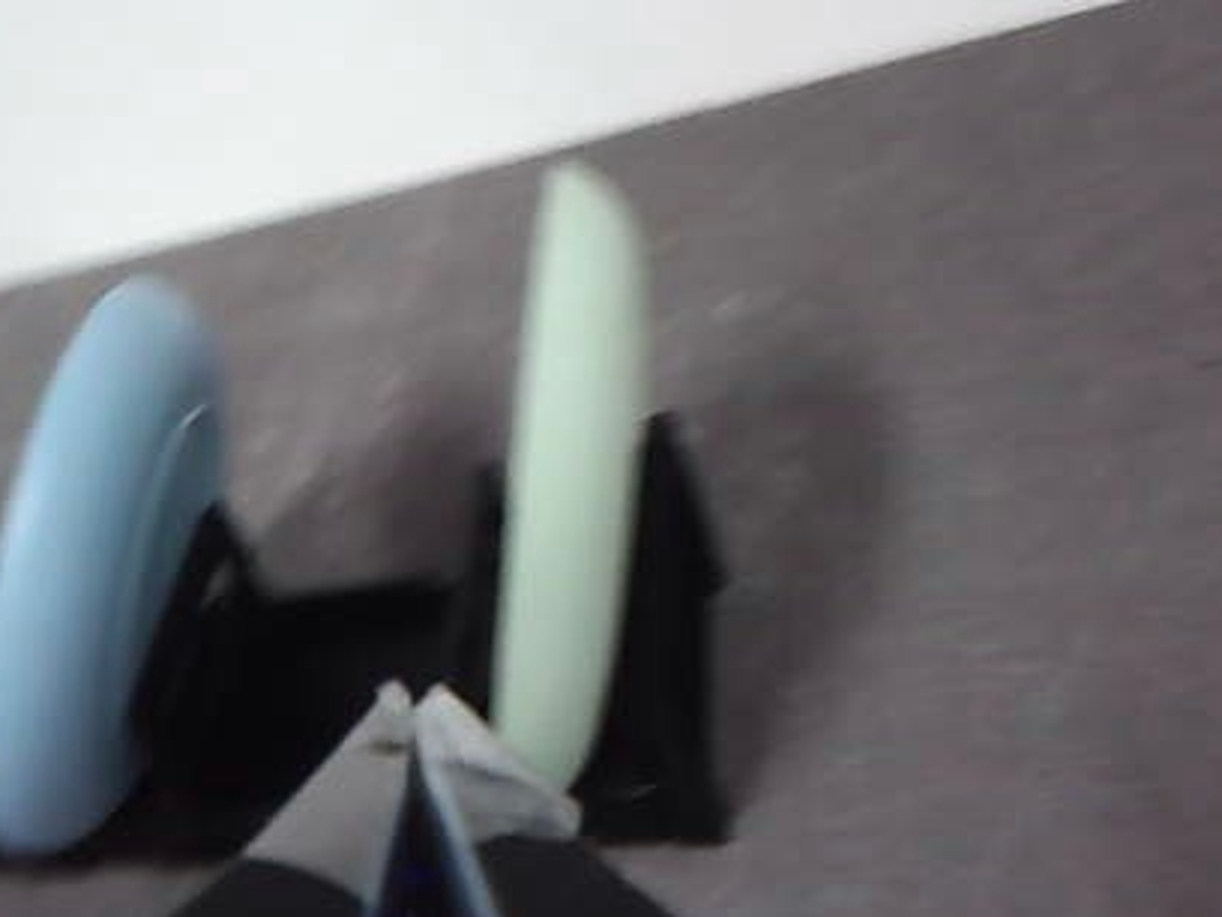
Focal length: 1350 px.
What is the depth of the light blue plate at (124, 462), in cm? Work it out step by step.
Actual span ≈ 18.4 cm
Edges: (10, 852), (175, 291)
Span in pixels = √((175 − 10)² + (852 − 291)²) = 585 px
Distance = focal length × actual span / span in pixels = 1350 × 18.4 / 585 = 42.5 cm
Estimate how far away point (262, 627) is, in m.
0.534
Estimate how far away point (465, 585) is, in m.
0.445
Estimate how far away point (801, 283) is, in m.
0.602
